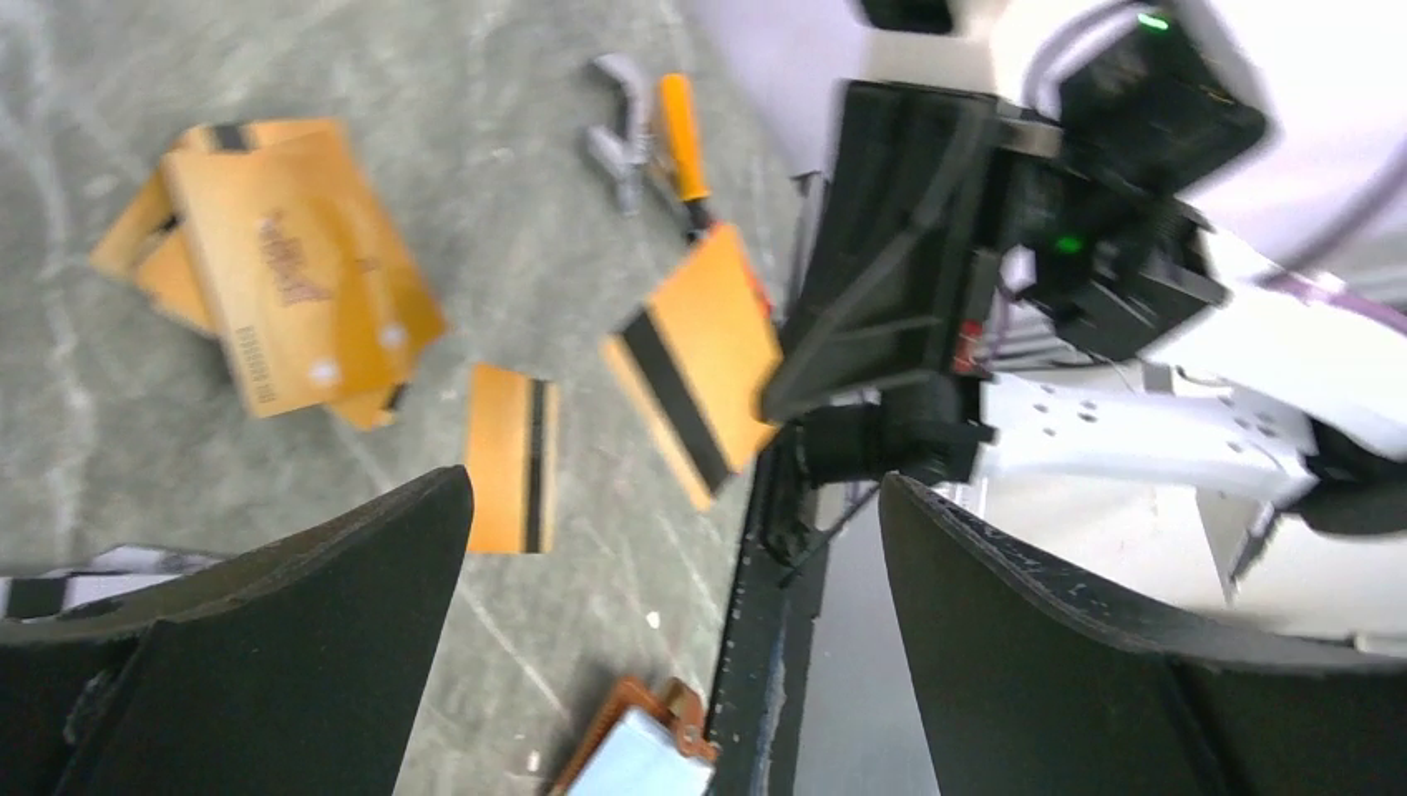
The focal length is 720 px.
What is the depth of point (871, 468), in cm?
53.8
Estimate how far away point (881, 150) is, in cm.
24.8
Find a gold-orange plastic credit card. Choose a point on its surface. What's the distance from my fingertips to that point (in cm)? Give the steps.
Where the fingertips would meet: pixel (672, 486), depth ≈ 14.9 cm
Gold-orange plastic credit card: pixel (510, 446), depth ≈ 33.8 cm
Forward = object depth - fingertip depth = 33.8 - 14.9 = 18.9 cm
Right of the fingertips ≈ -8.4 cm
Down from the fingertips ≈ 0.4 cm
Straight-line distance = √(forward² + right² + down²) = √(18.9² + (-8.4)² + 0.4²) = 20.7 cm
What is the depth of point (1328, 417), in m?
0.390
